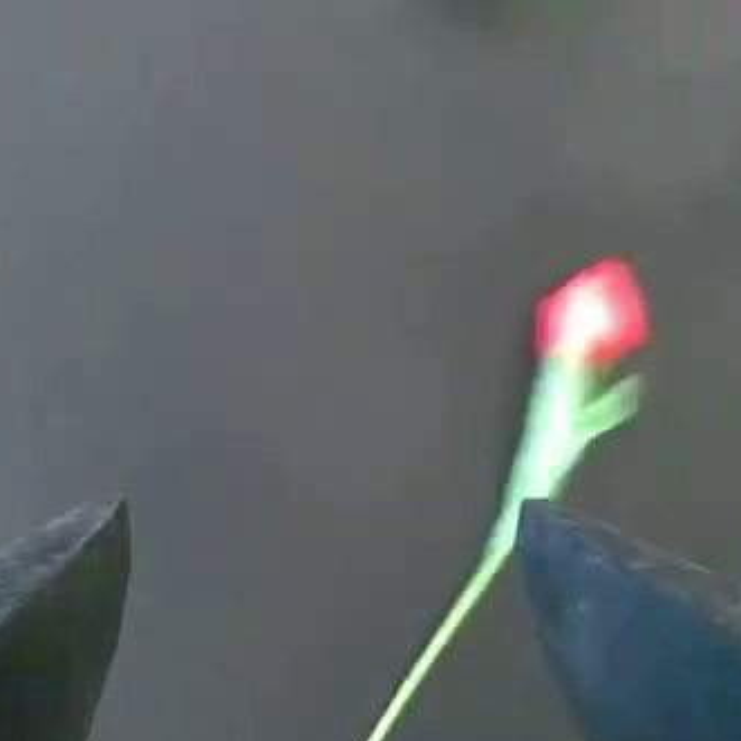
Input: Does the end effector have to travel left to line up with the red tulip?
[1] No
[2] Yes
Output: 1
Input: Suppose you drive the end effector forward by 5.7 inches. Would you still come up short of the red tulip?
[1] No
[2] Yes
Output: 2
